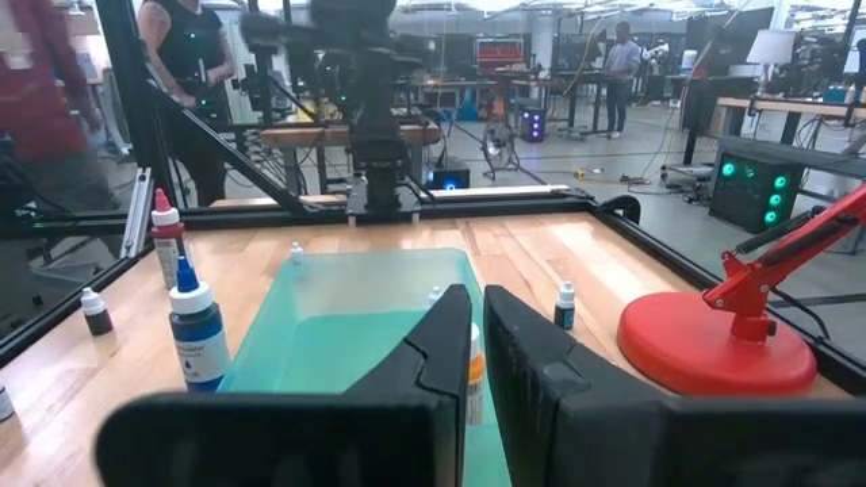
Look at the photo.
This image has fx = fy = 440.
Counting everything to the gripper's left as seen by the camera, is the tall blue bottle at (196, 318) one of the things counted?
yes
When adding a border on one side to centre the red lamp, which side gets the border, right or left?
right
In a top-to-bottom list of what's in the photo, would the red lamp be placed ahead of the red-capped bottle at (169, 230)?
no
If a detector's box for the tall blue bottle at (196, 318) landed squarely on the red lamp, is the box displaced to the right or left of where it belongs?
right
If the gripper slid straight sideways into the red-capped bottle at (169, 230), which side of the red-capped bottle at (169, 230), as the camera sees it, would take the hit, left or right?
right
